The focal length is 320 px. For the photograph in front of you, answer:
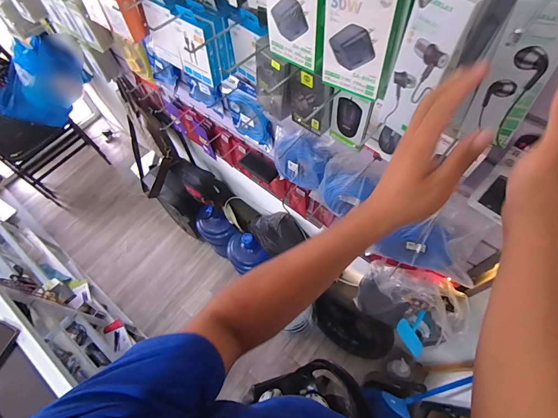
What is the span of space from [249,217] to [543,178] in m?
1.43

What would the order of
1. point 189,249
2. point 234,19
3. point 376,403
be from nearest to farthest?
1. point 234,19
2. point 376,403
3. point 189,249

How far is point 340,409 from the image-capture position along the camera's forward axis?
1.22 m

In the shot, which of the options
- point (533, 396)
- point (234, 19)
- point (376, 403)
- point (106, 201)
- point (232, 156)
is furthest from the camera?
point (106, 201)

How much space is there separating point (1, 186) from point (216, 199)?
1.64 metres

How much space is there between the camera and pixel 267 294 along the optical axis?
38.1cm

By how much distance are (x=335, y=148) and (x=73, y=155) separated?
216.6 cm

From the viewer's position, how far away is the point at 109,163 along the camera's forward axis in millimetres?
2364

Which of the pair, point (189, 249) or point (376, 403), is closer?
point (376, 403)

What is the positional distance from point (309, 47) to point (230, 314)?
0.40 metres

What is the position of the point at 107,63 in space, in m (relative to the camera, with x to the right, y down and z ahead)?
(-0.687, -0.582, 1.310)

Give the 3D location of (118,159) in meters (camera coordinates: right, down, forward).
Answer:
(-1.177, -0.356, 2.359)

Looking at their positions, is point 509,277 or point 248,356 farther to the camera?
point 248,356

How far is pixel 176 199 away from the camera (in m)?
1.74

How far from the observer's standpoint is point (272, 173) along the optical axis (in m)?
1.08

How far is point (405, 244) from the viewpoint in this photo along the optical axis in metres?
0.74

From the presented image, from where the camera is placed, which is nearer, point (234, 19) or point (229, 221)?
point (234, 19)

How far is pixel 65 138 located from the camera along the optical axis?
2180 mm

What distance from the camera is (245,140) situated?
3.629 ft

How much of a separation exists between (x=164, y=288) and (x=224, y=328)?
1.57 m

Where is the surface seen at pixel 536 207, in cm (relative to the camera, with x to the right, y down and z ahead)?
(21.8, -0.1, 27.0)

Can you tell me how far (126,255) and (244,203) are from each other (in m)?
1.01

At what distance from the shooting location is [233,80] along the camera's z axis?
2.842ft
